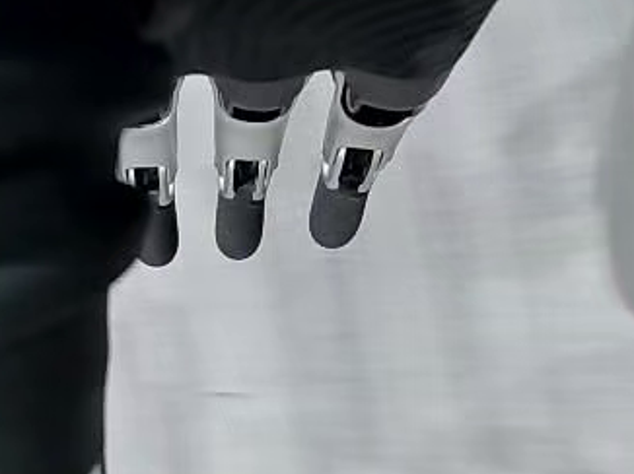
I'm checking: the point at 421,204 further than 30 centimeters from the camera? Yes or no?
Yes

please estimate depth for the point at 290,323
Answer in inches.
26.8 inches

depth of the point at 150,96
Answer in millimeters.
69 millimeters

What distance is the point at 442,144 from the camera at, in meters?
0.631 meters

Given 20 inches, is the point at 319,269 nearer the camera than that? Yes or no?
No

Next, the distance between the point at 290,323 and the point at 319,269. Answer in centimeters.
7.2 centimeters

